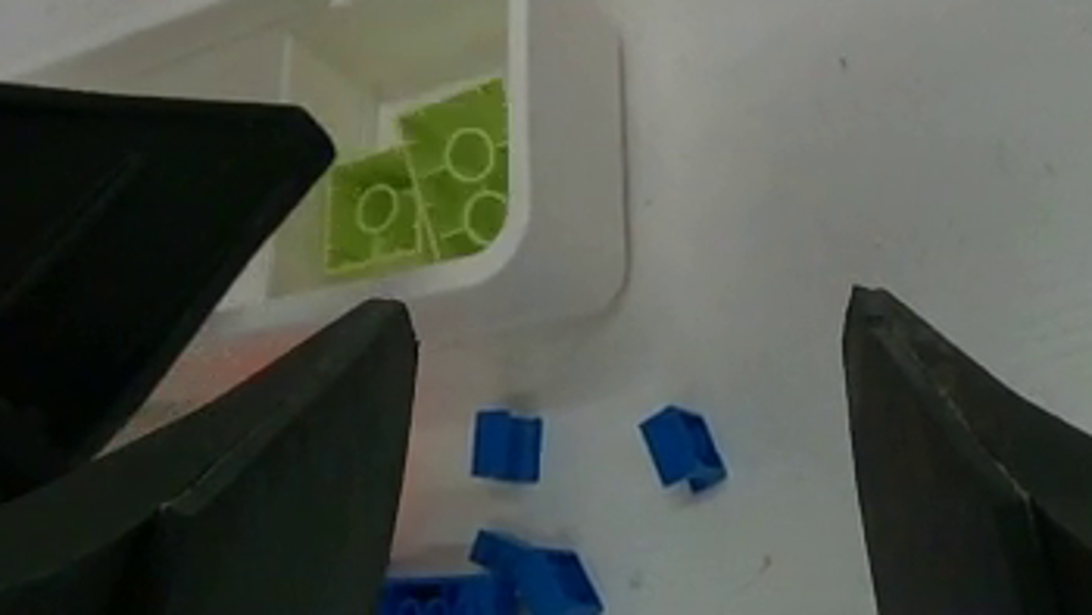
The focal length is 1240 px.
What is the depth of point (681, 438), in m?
0.271
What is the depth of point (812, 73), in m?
0.303
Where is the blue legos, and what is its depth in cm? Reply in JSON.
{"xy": [681, 451], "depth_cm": 27.1}
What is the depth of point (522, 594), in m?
0.277
